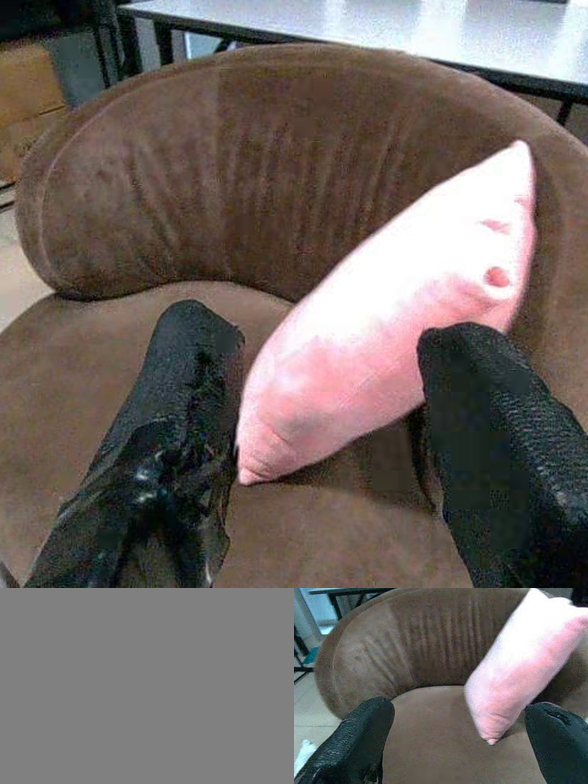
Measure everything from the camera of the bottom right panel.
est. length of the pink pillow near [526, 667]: 14.9 inches.
